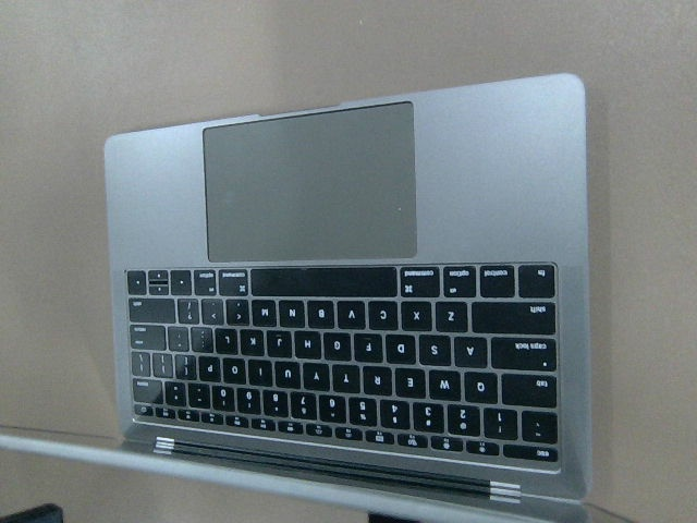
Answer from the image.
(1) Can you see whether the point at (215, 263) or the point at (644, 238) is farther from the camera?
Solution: The point at (215, 263)
